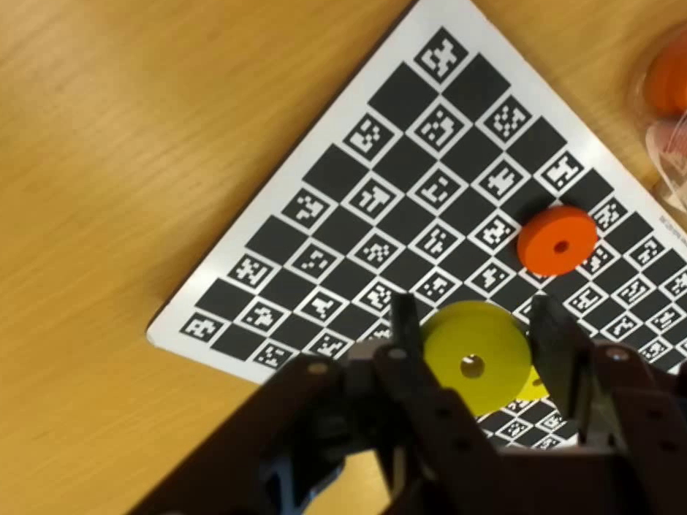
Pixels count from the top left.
Camera-to-yellow disc at <453, 361> range?
A. 159 millimeters
B. 81 millimeters
A
50 millimeters wide hole, the orange disc at <541, 247> pass or not
A. Yes
B. No
A
Estimate how far from the lens the board at <362, 208> is.
A. 226 millimeters
B. 133 millimeters
A
